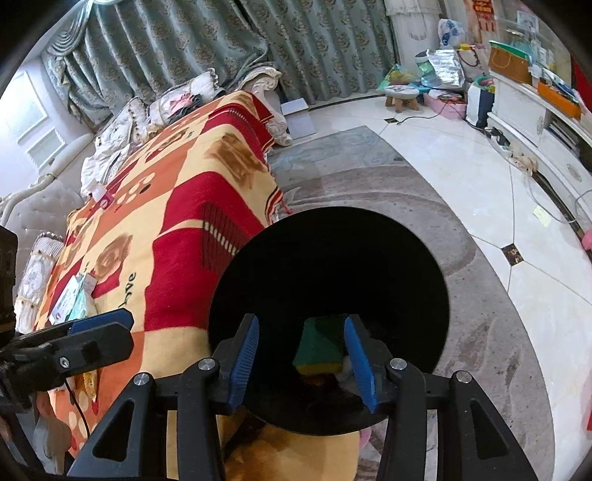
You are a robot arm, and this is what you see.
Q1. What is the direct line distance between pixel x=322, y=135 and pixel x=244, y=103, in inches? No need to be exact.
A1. 28 in

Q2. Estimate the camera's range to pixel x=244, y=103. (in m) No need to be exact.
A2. 0.67 m

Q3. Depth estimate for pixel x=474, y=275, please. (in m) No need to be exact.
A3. 0.57 m

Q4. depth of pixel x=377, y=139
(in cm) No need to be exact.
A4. 109 cm

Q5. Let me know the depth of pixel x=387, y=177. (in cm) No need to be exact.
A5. 90 cm

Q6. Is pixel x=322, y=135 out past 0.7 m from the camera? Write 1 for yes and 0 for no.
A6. 1

